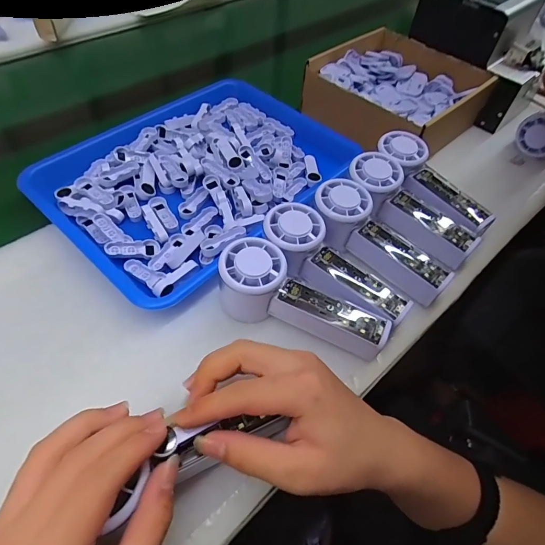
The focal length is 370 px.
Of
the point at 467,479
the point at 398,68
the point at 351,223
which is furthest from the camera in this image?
the point at 398,68

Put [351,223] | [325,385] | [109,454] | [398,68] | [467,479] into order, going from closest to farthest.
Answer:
[109,454] → [325,385] → [467,479] → [351,223] → [398,68]

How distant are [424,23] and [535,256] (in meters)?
0.378

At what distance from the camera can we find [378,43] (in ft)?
1.958

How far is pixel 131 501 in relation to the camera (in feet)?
0.686

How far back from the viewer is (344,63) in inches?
21.20

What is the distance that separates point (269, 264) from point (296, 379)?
0.112 m

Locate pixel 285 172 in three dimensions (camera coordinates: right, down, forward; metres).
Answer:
(0.016, -0.121, 0.452)

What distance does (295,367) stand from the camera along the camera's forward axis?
0.246m

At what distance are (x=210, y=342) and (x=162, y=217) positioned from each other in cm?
16.2

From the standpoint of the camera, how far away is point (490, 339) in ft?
1.730

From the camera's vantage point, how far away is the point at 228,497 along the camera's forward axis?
0.260 m

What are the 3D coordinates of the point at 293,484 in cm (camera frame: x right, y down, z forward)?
(1.3, 12.8, 22.5)

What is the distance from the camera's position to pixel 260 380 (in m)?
0.231

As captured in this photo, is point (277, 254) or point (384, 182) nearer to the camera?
point (277, 254)

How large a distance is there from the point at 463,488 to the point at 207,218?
0.335 meters

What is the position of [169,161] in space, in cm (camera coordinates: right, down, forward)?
(-12.2, -13.1, 44.2)

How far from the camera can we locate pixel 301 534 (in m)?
0.749

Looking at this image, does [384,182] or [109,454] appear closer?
[109,454]

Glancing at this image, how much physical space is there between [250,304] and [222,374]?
9.8cm

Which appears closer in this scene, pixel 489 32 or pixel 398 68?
pixel 489 32

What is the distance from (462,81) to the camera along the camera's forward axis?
1.780ft

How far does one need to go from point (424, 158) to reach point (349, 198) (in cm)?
12.4
